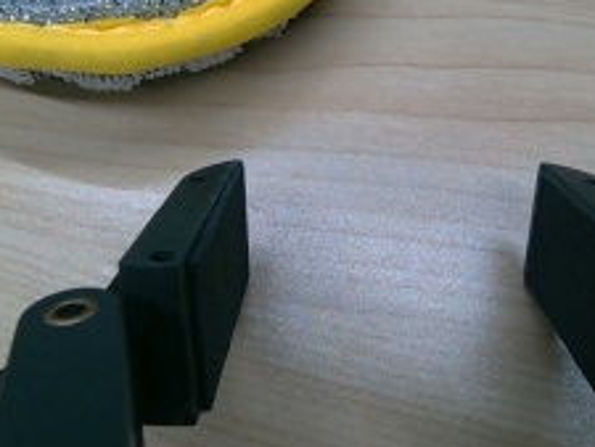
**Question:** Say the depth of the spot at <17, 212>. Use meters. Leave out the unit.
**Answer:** 0.120

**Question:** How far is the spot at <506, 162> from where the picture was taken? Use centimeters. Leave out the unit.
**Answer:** 11.8

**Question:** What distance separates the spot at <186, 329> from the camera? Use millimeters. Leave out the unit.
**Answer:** 70

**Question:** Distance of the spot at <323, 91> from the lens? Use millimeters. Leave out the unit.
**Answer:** 129

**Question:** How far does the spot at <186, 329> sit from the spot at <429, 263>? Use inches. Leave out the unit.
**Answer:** 2.2

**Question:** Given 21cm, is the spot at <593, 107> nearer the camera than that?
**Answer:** yes

